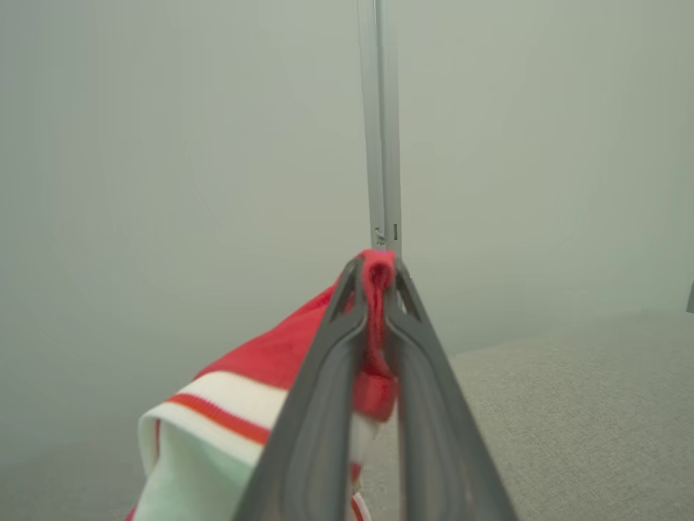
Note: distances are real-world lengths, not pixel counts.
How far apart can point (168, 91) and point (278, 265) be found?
350mm

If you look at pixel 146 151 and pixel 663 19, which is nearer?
pixel 146 151

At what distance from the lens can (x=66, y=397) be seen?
67.2 centimetres

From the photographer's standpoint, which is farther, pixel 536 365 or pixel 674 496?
pixel 536 365

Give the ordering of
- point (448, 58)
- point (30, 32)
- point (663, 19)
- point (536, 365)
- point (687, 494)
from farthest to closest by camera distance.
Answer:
point (663, 19), point (448, 58), point (30, 32), point (536, 365), point (687, 494)

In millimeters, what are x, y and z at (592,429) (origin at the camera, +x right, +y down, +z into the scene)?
(252, 174, 347)

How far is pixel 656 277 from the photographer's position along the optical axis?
0.953m

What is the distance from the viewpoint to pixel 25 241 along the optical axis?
586mm

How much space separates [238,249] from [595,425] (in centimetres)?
59.1

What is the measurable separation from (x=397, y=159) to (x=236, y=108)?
0.314 m

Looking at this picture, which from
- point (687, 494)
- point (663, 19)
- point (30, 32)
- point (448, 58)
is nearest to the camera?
point (687, 494)

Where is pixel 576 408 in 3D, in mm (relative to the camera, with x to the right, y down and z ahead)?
(254, 164, 377)

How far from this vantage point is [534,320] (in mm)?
895

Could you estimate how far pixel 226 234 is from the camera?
25.84 inches

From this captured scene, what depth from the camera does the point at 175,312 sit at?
67.5cm

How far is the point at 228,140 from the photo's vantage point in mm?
614

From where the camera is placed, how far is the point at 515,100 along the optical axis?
28.23 inches

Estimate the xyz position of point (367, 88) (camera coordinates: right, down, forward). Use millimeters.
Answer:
(40, -321, 643)

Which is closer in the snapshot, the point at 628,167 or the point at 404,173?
the point at 404,173

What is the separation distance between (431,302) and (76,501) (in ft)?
2.190

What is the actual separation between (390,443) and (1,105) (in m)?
0.733

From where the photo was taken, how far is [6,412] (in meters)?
0.654

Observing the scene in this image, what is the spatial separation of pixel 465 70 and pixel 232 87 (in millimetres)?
450
